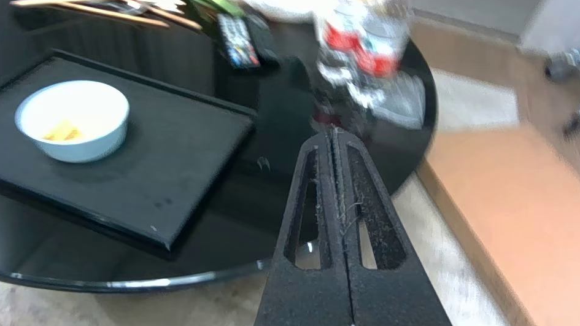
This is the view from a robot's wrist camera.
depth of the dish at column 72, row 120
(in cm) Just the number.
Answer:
52.0
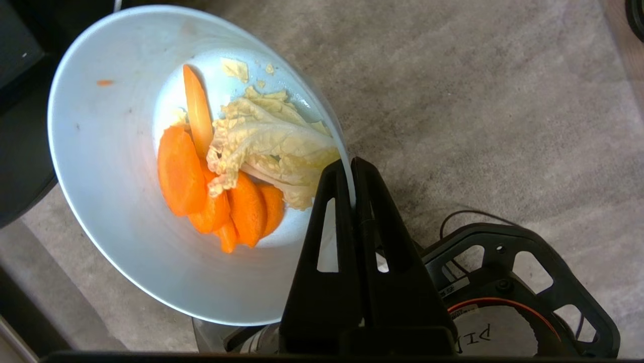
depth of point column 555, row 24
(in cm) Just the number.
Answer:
62.1
